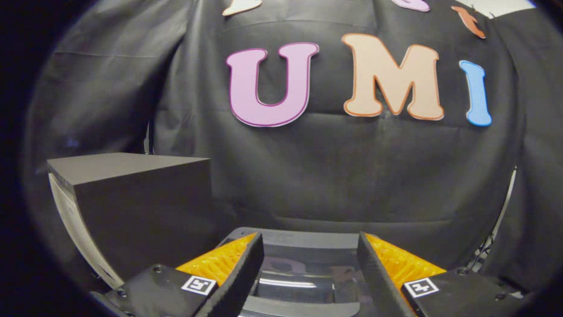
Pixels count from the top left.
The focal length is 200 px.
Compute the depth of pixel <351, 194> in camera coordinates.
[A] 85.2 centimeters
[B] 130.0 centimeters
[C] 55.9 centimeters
C
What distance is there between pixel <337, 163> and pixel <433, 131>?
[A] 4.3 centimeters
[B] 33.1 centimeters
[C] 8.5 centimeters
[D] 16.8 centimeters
B
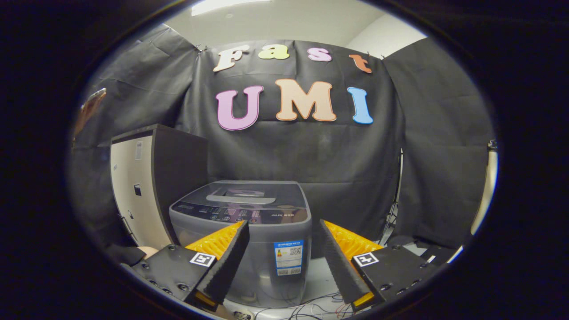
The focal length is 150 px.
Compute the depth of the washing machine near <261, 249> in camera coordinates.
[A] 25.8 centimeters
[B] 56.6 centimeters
A
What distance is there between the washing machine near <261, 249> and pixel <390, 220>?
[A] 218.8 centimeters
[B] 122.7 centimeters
B
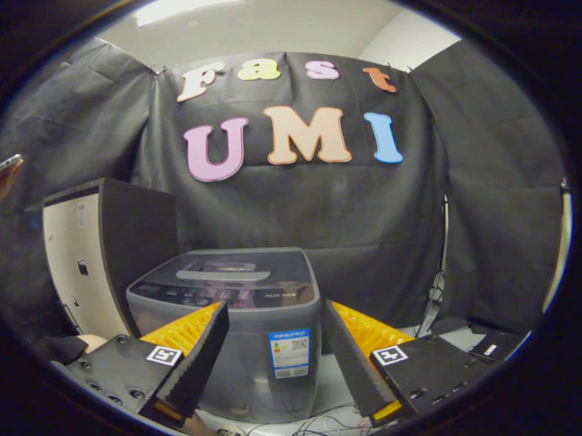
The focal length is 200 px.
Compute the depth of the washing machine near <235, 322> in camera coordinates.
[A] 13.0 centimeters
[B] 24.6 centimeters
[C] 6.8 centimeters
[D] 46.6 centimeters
B
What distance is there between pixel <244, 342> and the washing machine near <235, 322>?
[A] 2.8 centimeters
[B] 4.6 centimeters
B
